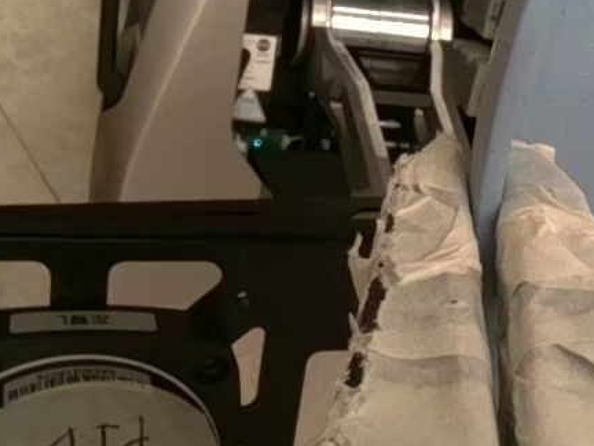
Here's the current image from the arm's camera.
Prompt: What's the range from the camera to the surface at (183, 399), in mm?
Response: 276

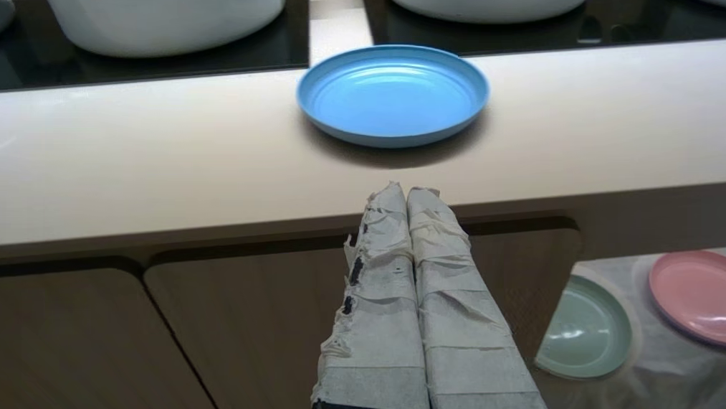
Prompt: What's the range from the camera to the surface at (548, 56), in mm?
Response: 588

